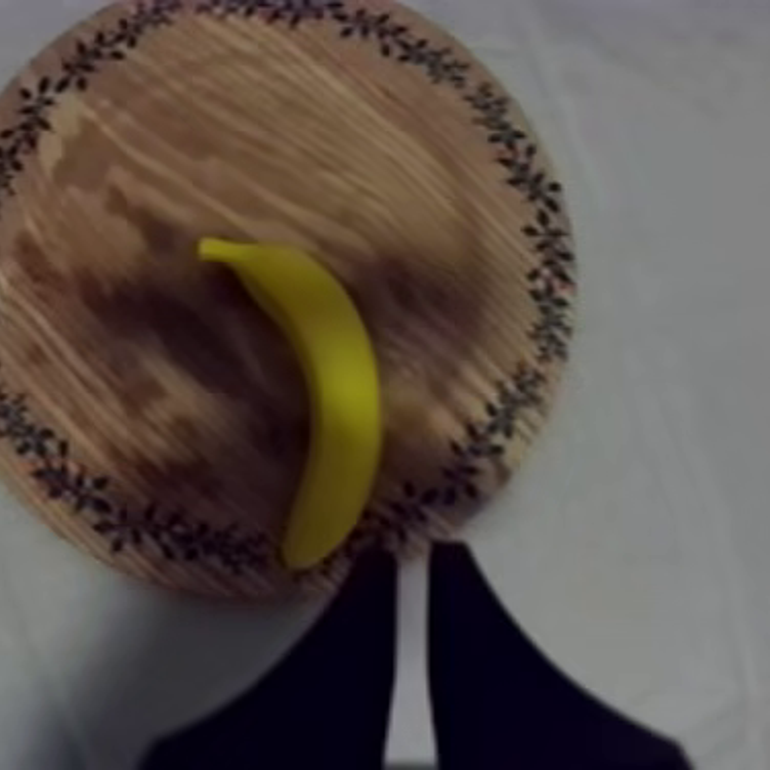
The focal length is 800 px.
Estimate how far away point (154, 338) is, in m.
0.337
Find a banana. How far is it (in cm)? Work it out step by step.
Pixel: (295, 287)
Endpoints: (271, 247), (349, 531)
Apparent size = sqrt((349 - 271)**2 + (531 - 247)**2) = 295 px
Actual size ~ 12.4 cm
Depth = focal length * actual size / apparent size = 800 * 12.4 / 295 = 33.6 cm
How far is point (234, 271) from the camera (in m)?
0.333
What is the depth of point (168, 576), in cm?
31.9
